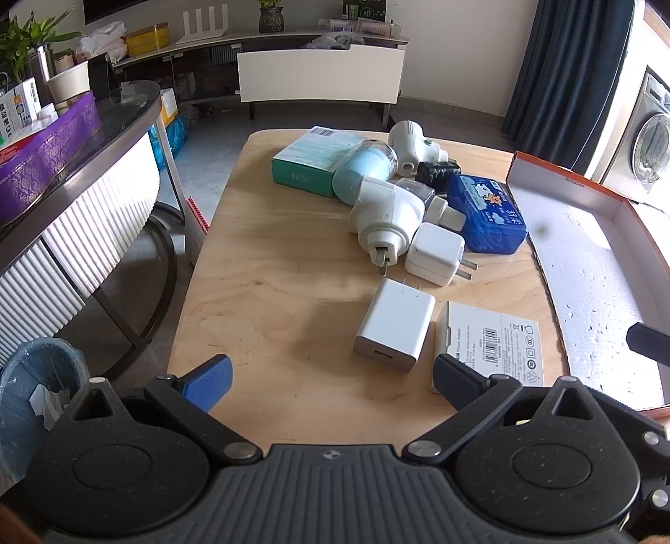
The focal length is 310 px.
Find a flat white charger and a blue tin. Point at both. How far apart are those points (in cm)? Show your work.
Flat white charger: at (394, 324), depth: about 18.5 cm
Blue tin: at (488, 214), depth: about 25.0 cm
Difference across the image: about 13.5 cm
Depth difference = 25.0 - 18.5 = 6.5 cm
Straight-line distance = sqrt(difference across the image^2 + depth difference^2) = sqrt(13.5^2 + 6.5^2) = 15.0 cm
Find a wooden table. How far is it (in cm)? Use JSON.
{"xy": [268, 293], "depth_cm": 22.6}
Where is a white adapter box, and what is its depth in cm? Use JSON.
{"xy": [488, 341], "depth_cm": 17.9}
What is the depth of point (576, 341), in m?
0.206
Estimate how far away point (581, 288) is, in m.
0.242
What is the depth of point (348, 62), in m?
0.868
